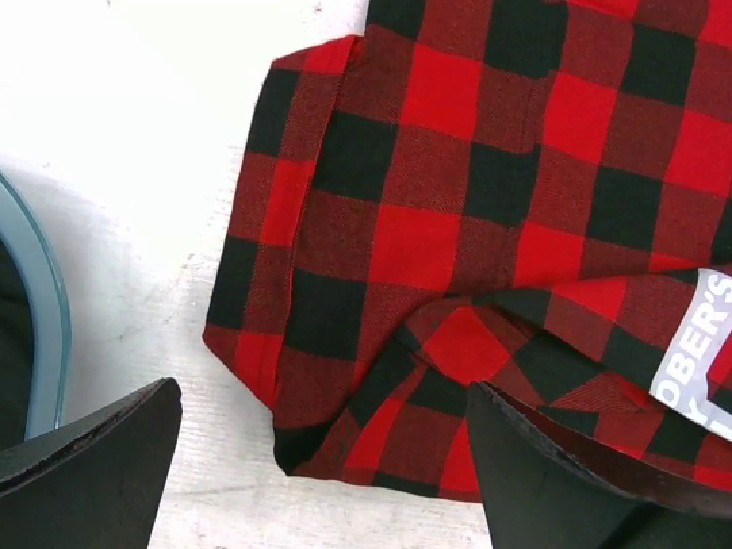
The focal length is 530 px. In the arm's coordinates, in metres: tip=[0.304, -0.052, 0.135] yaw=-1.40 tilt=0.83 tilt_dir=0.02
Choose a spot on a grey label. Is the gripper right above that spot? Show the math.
Grey label: pixel (696, 349)
Going straight down, the gripper lands at: (298, 352)
Offset right in the image: about 0.201 m
Offset up in the image: about 0.001 m
Image right, in the arm's axes = (cos(yaw), sin(yaw)) = (cos(-1.40), sin(-1.40)) = (0.170, -0.985)
Image up, in the arm's axes = (-sin(yaw), cos(yaw)) = (0.985, 0.170)
Move = offset right * image right + offset up * image up = 0.201 * (0.170, -0.985) + 0.001 * (0.985, 0.170) = (0.035, -0.198) m
Goal = tip + move = (0.304, -0.052) + (0.035, -0.198) = (0.339, -0.250) m
Distance to move = sqrt(0.035^2 + (-0.198)^2) = 0.201 m
Lined up (within 0.02 m)? 0.201 >= 0.02, so no
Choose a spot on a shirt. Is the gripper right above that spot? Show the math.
Shirt: pixel (452, 202)
Going straight down, the gripper lands at: (298, 352)
Offset right in the image: about 0.076 m
Offset up in the image: about 0.073 m
Image right, in the arm's axes = (cos(yaw), sin(yaw)) = (cos(-1.40), sin(-1.40)) = (0.170, -0.985)
Image up, in the arm's axes = (-sin(yaw), cos(yaw)) = (0.985, 0.170)
Move = offset right * image right + offset up * image up = 0.076 * (0.170, -0.985) + 0.073 * (0.985, 0.170) = (0.085, -0.062) m
Goal = tip + move = (0.304, -0.052) + (0.085, -0.062) = (0.389, -0.114) m
Distance to move = sqrt(0.085^2 + (-0.062)^2) = 0.105 m
Lined up (within 0.02 m)? 0.105 >= 0.02, so no
